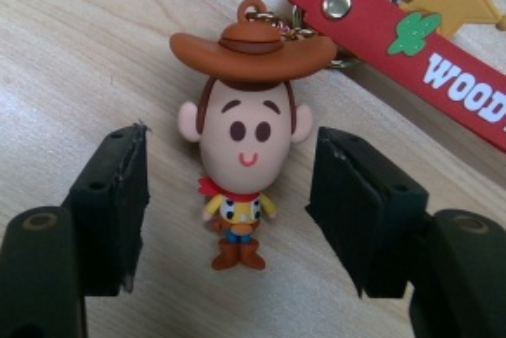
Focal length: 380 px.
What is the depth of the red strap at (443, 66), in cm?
10.1
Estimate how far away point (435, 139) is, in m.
0.12
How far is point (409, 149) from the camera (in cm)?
11.8
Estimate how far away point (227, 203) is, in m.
0.11
